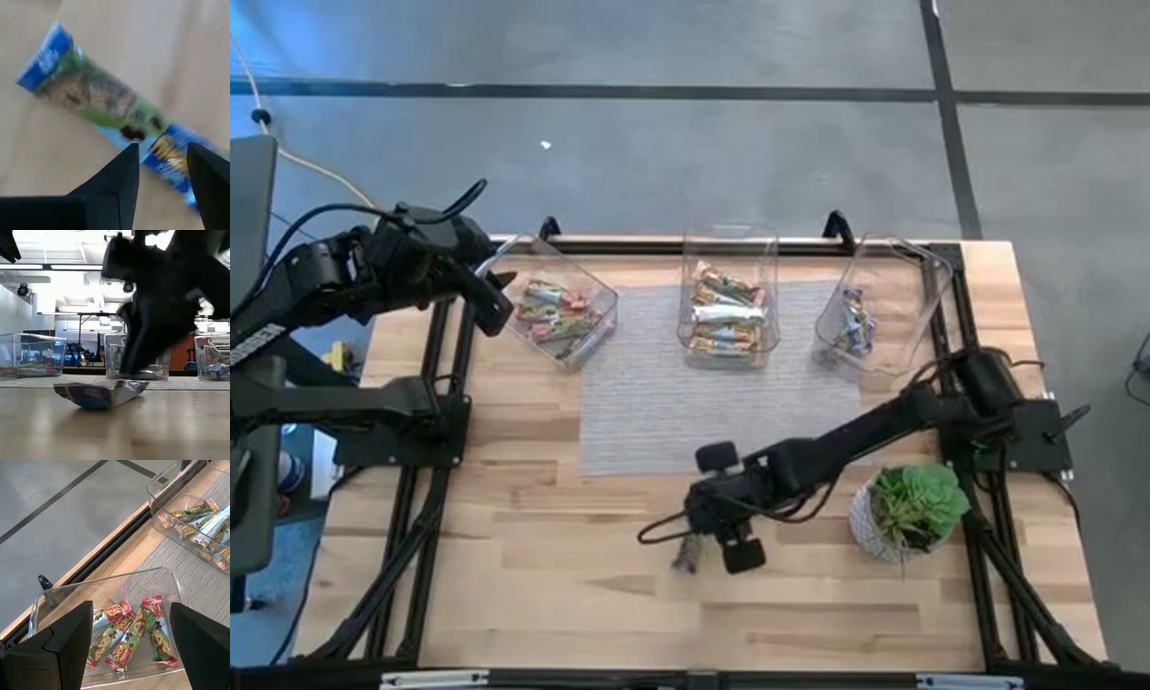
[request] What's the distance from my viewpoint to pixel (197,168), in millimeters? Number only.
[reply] 83
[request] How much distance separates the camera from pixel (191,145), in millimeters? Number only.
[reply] 97
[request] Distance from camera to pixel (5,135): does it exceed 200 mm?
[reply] No
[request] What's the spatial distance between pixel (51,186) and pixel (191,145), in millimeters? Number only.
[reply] 86
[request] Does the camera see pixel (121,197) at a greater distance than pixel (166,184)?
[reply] No
